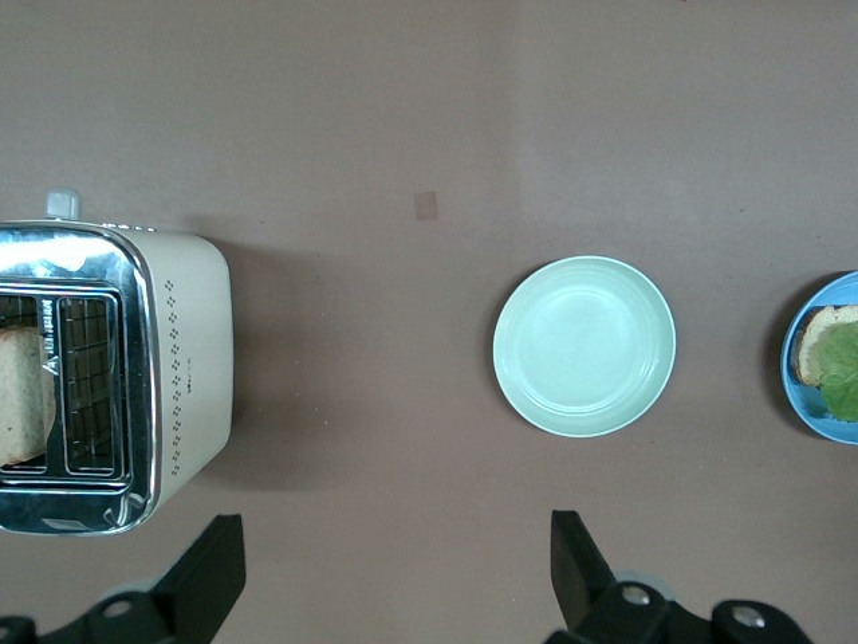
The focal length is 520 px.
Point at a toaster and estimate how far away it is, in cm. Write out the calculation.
Location: (117, 309)
Edges: (116, 224), (116, 531)
Size in pixels = 531 − 224 = 307 px
Actual size ≈ 24.3 cm
Distance = focal length × actual size / size in pixels = 520 × 24.3 / 307 = 41.2 cm
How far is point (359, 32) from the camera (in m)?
0.537
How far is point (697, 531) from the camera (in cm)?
61.5
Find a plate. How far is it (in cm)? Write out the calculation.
Location: (585, 332)
Edges: (494, 346), (675, 346)
Size in pixels = 675 − 494 = 181 px
Actual size ≈ 19.9 cm
Distance = focal length × actual size / size in pixels = 520 × 19.9 / 181 = 57.2 cm
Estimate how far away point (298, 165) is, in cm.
55.3
